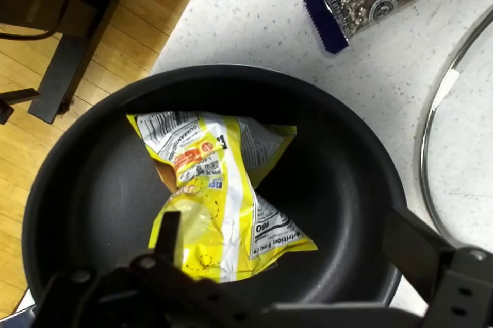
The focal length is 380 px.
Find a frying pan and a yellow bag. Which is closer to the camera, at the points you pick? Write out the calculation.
Frying pan: at (112, 195), depth: about 31.0 cm
Yellow bag: at (223, 206), depth: about 23.6 cm
Depths: 23.6 < 31.0
Closer: yellow bag
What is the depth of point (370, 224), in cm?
30.9
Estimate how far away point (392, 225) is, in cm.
15.1
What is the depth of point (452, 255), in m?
0.118
